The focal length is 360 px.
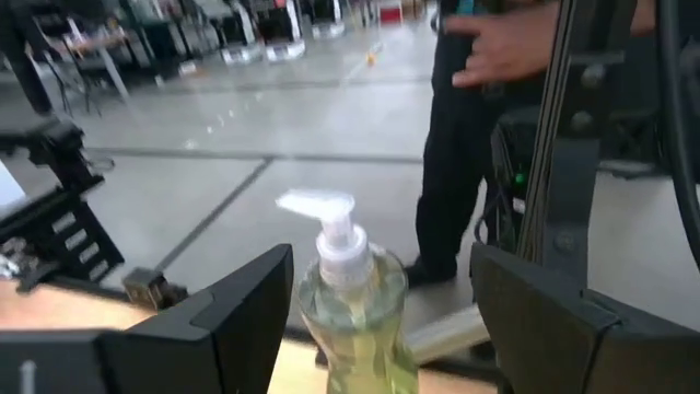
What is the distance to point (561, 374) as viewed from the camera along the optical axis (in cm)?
6.8

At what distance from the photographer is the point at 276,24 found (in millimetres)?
5551

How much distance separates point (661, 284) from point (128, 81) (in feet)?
21.610

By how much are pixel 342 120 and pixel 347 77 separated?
4.607ft

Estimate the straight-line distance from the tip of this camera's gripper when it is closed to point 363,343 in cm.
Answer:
9.6

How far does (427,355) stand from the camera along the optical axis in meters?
0.332

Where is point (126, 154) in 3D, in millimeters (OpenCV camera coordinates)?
(-2127, -427, 3295)

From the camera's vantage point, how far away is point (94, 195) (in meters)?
2.714

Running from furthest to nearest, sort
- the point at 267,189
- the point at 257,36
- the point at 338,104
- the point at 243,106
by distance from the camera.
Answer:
the point at 257,36 → the point at 243,106 → the point at 338,104 → the point at 267,189

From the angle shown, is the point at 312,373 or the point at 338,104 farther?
the point at 338,104

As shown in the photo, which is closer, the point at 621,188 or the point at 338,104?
the point at 621,188

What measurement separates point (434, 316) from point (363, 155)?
1455 millimetres

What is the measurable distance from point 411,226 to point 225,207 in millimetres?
1202

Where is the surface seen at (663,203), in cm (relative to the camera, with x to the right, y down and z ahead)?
(148.5, 1.3, 167.6)

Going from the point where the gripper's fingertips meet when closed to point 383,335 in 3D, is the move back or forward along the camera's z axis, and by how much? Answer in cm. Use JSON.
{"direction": "forward", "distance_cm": 7.5}

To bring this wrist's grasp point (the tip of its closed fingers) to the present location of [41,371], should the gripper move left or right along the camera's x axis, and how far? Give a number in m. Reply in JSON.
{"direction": "left", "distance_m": 0.041}

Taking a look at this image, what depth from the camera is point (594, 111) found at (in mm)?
149

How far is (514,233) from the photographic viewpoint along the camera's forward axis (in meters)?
0.455

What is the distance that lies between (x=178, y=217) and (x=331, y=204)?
2.360 m

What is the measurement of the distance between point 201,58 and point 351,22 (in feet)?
8.864

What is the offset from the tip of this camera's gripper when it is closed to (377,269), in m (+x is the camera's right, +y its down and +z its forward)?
(0.003, 0.018, 0.081)

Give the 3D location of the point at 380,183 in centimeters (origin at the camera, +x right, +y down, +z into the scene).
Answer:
(17.1, -10.8, 224.9)

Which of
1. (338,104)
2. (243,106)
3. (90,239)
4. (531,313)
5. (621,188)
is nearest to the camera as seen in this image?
(531,313)

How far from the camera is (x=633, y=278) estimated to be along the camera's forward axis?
134.8 cm

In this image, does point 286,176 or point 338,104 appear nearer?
point 286,176

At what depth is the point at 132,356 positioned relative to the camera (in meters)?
0.040

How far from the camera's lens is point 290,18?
545.7cm
